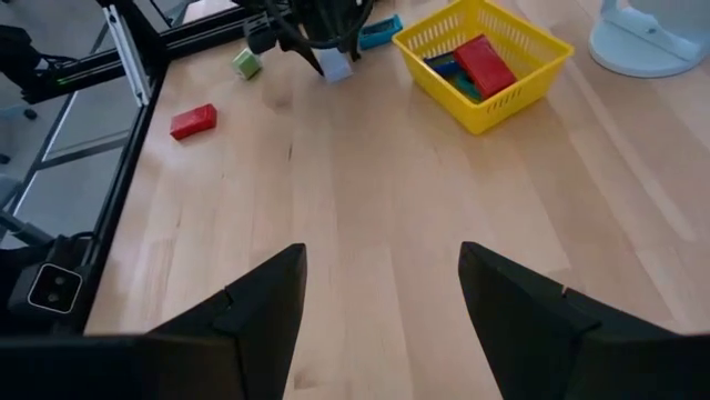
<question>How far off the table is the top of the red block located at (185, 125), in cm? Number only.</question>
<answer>1.7</answer>
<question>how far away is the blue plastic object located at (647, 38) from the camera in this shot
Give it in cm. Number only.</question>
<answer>36.6</answer>
